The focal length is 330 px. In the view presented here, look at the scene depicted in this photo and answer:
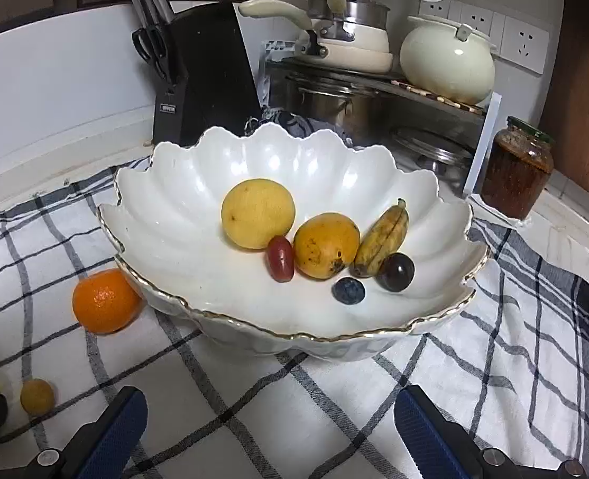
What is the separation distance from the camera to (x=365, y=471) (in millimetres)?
137

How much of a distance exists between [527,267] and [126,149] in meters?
0.595

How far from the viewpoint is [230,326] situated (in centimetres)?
12.3

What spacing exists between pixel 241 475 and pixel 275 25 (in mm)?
662

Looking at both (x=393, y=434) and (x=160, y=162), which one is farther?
(x=160, y=162)

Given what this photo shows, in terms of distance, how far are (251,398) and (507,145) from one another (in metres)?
0.461

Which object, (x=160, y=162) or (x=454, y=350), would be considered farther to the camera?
(x=160, y=162)

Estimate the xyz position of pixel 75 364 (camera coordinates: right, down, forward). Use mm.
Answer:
(-141, 75, 165)

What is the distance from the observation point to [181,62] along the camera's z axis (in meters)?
0.372

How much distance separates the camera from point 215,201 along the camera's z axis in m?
0.314

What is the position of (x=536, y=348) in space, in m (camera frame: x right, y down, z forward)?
(0.218, 0.084, 0.219)

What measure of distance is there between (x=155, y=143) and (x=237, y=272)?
340 millimetres

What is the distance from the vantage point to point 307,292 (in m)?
0.234

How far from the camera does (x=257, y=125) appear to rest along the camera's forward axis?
1.670 feet

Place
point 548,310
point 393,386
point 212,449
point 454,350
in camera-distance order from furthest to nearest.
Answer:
point 548,310 > point 454,350 > point 393,386 > point 212,449

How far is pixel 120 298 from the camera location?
0.586ft

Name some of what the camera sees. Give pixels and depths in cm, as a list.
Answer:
- white scalloped bowl (171, 228): 26.2 cm
- metal rack (406, 88): 43.8 cm
- jar (517, 170): 38.5 cm
- small banana (385, 239): 25.2 cm

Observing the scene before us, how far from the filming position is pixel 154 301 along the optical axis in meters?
0.156
